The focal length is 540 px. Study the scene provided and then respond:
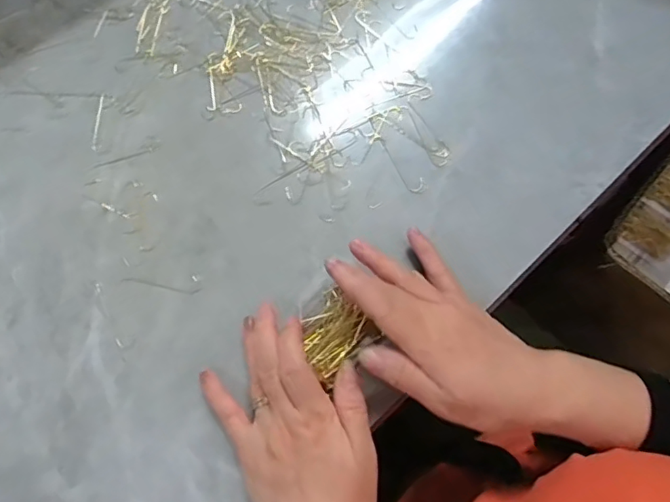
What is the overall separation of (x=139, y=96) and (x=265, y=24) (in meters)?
0.131

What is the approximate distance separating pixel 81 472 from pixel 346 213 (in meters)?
0.268

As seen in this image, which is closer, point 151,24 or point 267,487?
point 267,487

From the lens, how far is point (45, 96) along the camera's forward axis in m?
0.467

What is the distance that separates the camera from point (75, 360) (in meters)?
0.408

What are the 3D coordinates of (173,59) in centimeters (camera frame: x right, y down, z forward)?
(-14.4, -17.2, 47.6)

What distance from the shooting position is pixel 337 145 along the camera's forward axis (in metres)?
0.446

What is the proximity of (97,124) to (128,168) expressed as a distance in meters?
0.052

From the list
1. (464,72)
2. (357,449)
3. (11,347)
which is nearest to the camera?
(357,449)

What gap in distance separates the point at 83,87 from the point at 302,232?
24.0 centimetres

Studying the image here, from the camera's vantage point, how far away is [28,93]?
0.469 m

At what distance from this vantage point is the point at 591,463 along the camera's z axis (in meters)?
0.330

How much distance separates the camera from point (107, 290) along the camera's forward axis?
1.378 feet

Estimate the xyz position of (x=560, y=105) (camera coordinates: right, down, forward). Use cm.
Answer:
(19.2, -12.4, 45.3)

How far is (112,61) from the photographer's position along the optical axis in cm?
47.8

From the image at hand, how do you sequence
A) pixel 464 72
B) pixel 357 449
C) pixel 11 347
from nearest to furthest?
pixel 357 449, pixel 11 347, pixel 464 72

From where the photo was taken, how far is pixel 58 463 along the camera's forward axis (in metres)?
0.390

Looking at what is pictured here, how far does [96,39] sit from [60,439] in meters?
0.342

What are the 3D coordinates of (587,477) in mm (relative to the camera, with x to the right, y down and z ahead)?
(145, 130, 316)

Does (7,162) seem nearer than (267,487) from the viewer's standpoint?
No

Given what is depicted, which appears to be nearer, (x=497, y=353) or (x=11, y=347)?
(x=497, y=353)

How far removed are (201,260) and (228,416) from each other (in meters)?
0.119

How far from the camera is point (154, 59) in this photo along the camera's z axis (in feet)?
1.566
